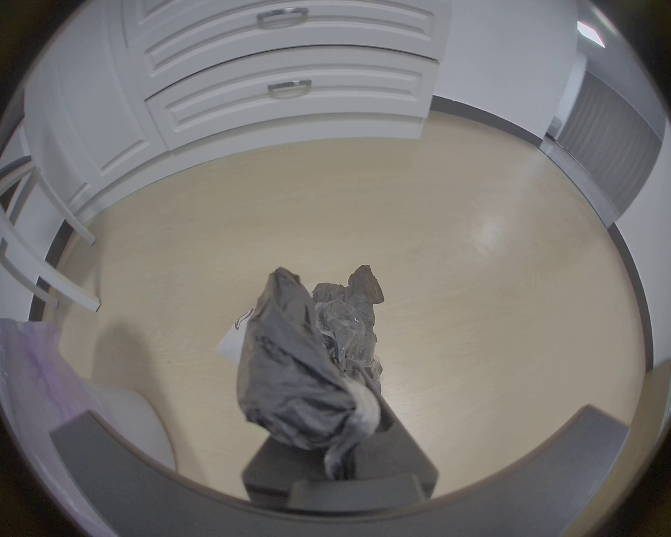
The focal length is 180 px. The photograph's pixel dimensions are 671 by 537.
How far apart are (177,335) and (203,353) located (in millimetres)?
61

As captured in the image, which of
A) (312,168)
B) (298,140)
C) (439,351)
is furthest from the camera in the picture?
(298,140)

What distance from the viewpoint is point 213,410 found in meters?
0.16

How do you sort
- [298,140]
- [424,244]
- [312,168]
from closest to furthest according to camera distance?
[424,244]
[312,168]
[298,140]

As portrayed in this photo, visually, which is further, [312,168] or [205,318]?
[312,168]

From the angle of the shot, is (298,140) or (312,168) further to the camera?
(298,140)

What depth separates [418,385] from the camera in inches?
7.21

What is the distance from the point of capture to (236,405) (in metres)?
0.17

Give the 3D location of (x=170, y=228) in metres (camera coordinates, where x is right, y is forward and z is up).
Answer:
(-0.371, 0.314, 0.092)

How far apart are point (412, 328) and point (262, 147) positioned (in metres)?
0.61

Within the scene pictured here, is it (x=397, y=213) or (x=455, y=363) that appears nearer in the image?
(x=455, y=363)

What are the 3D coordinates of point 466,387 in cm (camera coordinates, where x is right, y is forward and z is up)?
(17.0, 17.5, -15.3)

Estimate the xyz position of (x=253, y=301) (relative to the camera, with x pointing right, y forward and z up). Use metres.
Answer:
(-0.114, 0.237, -0.045)

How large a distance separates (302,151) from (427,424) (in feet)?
2.02

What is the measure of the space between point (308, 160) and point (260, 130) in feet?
0.62

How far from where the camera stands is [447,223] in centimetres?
31.0

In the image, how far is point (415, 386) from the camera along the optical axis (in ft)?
0.60

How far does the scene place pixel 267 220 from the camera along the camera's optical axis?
1.023 ft

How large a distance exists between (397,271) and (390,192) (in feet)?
0.62

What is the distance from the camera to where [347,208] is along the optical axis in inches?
12.75

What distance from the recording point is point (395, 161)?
1.374ft

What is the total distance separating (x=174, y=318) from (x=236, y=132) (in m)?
0.51

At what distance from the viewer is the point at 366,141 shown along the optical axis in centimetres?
47.6
